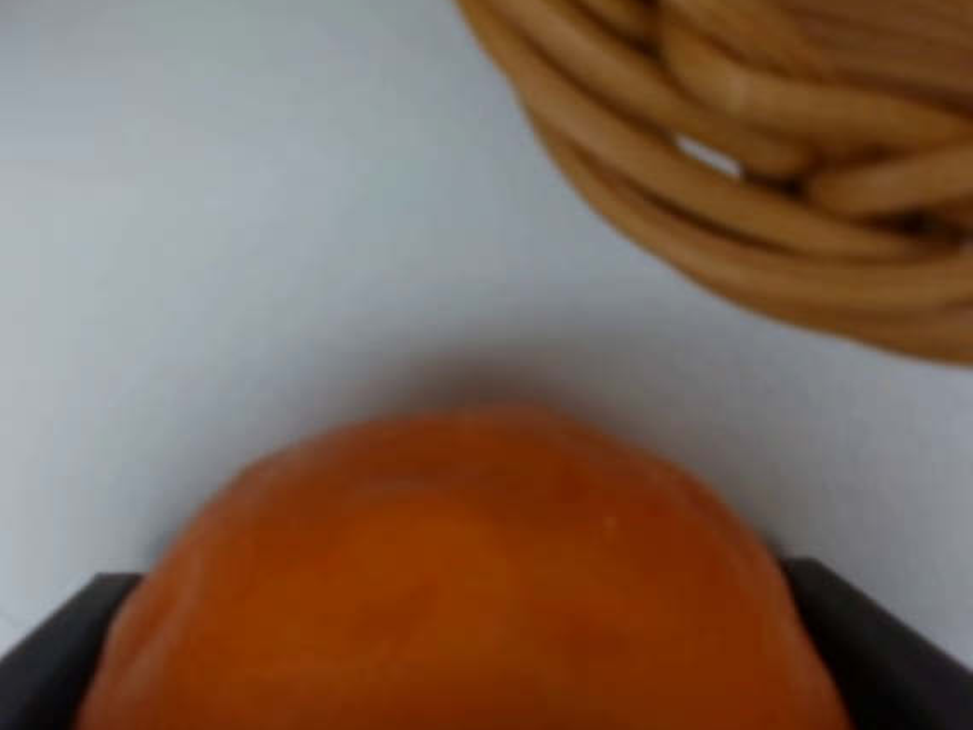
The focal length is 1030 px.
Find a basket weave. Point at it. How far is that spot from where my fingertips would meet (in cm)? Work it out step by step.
Where the fingertips would meet: at (462, 624), depth ~ 12.0 cm
Basket weave: at (838, 231), depth ~ 6.0 cm
Forward = object depth - fingertip depth = 6.0 - 12.0 = -6.0 cm
Right of the fingertips ~ 1.9 cm
Down from the fingertips ~ -3.8 cm
Straight-line distance = sqrt(forward**2 + right**2 + down**2) = sqrt((-6.0)**2 + 1.9**2 + (-3.8)**2) = 7.4 cm
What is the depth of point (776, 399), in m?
0.13
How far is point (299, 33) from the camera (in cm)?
12.9
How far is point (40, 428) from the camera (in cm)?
13.2
